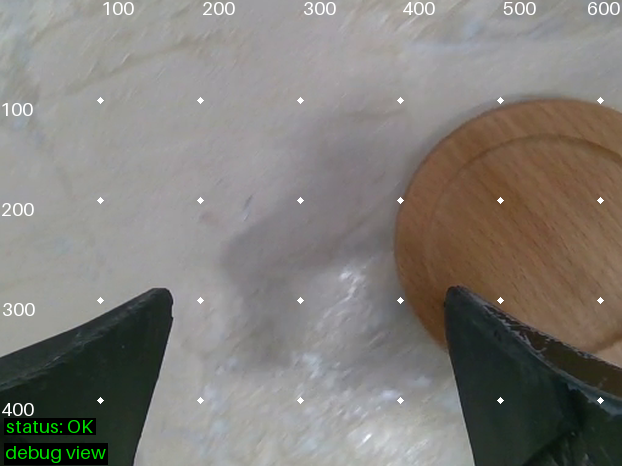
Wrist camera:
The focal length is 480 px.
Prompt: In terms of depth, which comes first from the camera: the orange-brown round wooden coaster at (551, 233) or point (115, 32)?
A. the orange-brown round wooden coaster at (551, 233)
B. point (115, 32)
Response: A. the orange-brown round wooden coaster at (551, 233)

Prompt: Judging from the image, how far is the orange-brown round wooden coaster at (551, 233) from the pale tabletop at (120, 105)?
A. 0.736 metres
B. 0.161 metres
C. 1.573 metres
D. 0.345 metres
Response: B. 0.161 metres

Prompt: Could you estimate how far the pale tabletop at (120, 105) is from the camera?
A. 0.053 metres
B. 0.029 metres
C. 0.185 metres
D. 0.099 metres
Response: C. 0.185 metres

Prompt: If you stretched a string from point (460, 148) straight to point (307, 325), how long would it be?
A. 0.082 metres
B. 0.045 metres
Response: A. 0.082 metres

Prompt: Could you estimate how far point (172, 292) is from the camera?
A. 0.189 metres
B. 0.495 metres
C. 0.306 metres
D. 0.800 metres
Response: A. 0.189 metres

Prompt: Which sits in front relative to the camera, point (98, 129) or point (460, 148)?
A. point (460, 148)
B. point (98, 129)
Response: A. point (460, 148)

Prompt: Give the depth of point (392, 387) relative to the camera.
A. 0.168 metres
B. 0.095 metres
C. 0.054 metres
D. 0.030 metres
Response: A. 0.168 metres

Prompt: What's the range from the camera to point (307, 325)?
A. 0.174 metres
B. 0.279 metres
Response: A. 0.174 metres

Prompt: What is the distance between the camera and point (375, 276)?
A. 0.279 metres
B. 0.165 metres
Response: B. 0.165 metres

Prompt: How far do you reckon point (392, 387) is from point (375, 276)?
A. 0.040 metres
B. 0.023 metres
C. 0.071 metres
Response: A. 0.040 metres

